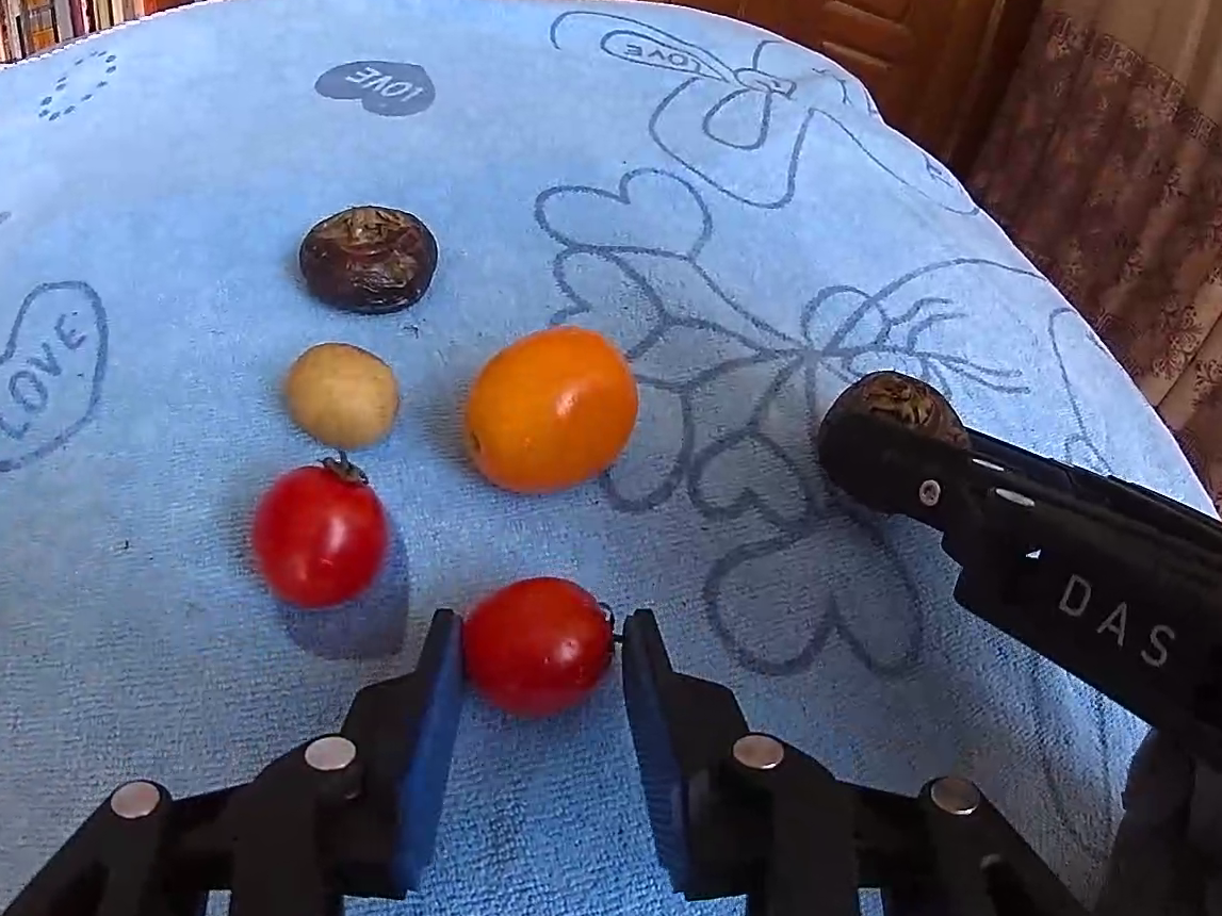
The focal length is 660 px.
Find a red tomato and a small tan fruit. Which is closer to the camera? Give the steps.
Red tomato: pixel (536, 645), depth ~ 11.3 cm
Small tan fruit: pixel (341, 391), depth ~ 14.7 cm
Comparison: 11.3 < 14.7
Closer to the camera: red tomato
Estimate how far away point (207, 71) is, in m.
0.295
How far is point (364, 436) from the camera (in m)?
0.153
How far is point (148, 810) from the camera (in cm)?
6.0
